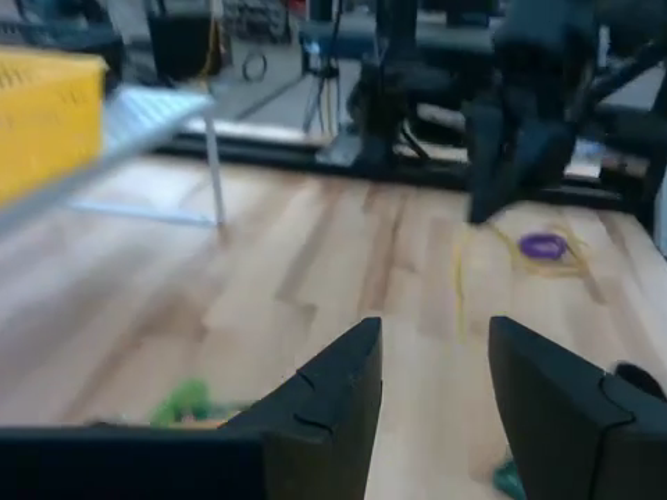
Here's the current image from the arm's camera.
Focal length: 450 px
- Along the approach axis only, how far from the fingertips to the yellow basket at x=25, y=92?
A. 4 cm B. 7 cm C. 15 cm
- C
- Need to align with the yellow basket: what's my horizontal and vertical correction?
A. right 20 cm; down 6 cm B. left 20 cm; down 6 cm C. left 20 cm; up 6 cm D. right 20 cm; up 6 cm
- C
